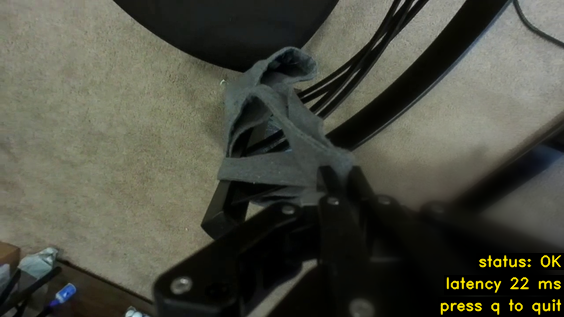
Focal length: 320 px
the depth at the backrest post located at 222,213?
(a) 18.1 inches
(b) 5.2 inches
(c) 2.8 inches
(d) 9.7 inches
(d)

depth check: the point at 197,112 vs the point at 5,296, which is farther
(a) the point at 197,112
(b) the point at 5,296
(b)

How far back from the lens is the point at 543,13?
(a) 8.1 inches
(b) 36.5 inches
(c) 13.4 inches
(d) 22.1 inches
(b)

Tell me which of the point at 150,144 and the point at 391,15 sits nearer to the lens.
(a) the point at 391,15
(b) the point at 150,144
(a)

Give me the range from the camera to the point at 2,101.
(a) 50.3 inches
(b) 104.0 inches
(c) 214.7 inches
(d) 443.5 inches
(a)

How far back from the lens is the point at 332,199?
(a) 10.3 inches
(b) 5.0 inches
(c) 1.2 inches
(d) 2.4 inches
(b)

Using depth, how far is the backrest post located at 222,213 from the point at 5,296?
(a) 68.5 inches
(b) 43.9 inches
(a)

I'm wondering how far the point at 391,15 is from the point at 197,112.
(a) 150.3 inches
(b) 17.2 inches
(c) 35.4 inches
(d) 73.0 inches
(c)

